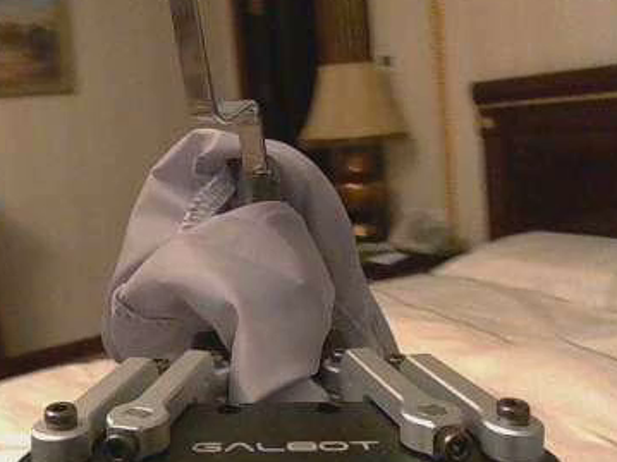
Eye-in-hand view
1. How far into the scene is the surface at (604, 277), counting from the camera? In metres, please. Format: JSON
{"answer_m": 1.85}
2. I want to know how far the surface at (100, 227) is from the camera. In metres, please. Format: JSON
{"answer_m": 3.57}
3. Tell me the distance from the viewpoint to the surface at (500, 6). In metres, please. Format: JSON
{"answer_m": 2.42}
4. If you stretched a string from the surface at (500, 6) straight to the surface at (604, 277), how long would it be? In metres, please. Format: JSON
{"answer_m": 1.08}
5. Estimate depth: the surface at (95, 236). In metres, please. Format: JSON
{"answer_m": 3.56}
